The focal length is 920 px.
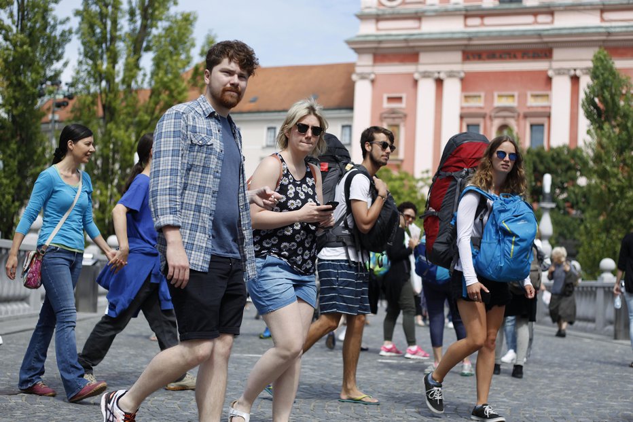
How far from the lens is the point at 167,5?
27938mm

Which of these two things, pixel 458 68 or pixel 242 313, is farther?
pixel 458 68

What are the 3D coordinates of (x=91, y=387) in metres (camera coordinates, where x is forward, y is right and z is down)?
(5.93, -1.45, 1.13)

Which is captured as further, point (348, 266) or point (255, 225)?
point (348, 266)

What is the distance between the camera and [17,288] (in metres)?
12.6

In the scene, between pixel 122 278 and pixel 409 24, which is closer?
pixel 122 278

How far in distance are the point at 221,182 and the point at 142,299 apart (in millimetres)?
2777

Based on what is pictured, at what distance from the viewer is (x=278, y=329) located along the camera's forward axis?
4.82 meters

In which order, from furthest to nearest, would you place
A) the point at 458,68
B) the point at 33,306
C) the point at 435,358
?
the point at 458,68 → the point at 33,306 → the point at 435,358

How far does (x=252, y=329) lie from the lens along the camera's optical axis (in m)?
14.8

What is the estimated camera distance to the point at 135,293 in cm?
669

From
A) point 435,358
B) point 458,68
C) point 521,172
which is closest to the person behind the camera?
point 521,172

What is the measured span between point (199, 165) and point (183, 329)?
0.74 meters

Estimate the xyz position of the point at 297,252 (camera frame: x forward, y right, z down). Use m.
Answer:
(5.09, -0.10, 0.23)

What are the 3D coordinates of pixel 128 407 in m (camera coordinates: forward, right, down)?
(4.20, -0.85, 0.89)

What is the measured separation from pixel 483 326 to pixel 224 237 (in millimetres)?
2340

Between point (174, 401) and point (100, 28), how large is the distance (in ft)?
73.9

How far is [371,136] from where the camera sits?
7.00 meters

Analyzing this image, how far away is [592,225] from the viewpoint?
1316 inches

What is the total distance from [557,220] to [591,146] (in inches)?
674

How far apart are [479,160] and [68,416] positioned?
10.8 feet

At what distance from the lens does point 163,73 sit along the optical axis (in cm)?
2769

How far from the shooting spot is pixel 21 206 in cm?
2552
